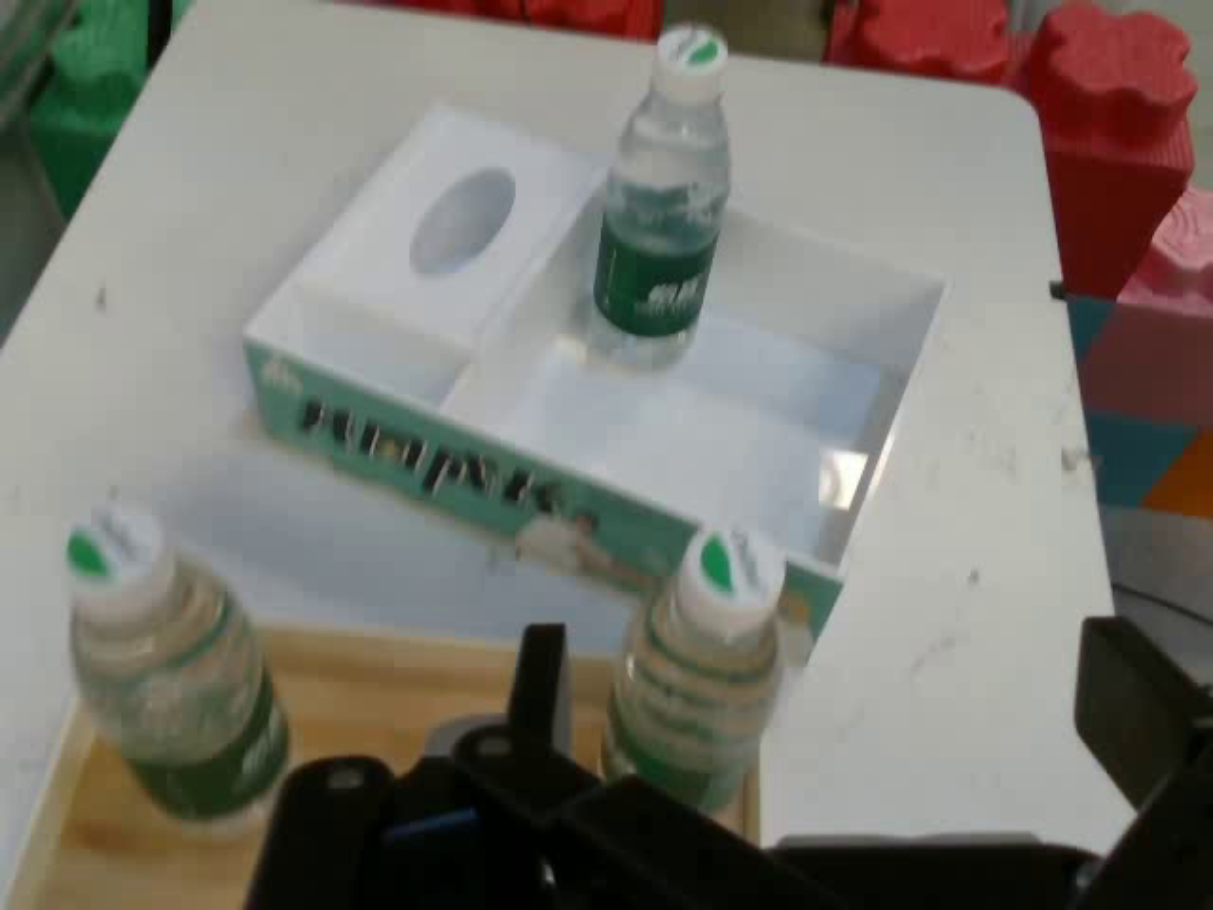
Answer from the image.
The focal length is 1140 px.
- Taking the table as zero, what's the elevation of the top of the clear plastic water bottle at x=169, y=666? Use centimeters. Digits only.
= 19.7
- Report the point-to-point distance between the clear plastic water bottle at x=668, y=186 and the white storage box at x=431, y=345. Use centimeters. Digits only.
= 13.6
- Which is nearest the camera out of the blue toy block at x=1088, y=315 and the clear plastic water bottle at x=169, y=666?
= clear plastic water bottle
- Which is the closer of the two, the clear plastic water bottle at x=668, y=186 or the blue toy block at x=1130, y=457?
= clear plastic water bottle
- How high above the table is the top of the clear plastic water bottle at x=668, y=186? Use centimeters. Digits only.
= 19.5
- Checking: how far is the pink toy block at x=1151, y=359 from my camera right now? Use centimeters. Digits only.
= 112.6
